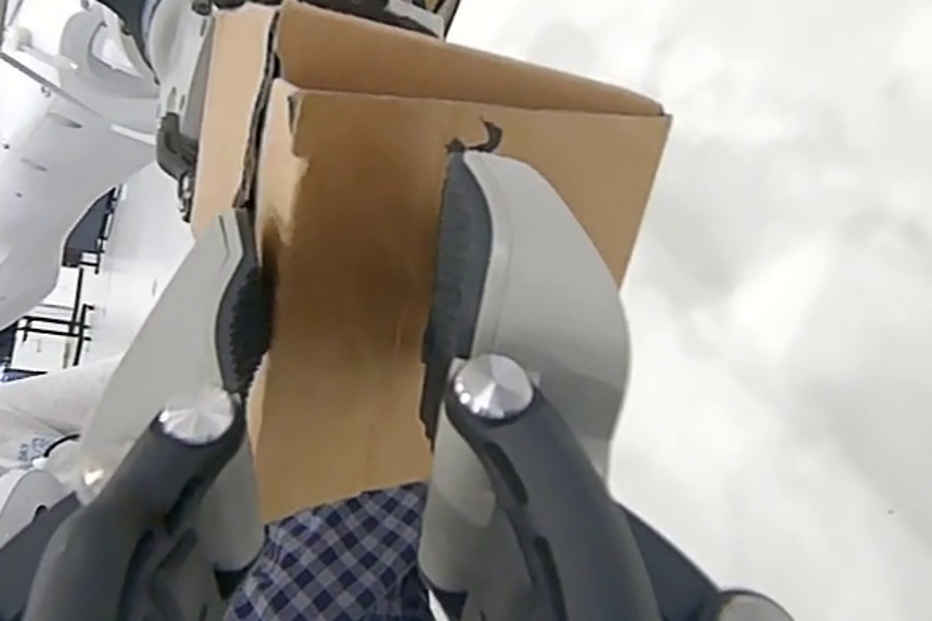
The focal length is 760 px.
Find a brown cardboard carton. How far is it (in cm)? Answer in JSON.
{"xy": [329, 124], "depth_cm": 11.5}
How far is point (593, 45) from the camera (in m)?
0.440
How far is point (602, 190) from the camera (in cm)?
14.7
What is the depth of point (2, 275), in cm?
47.6
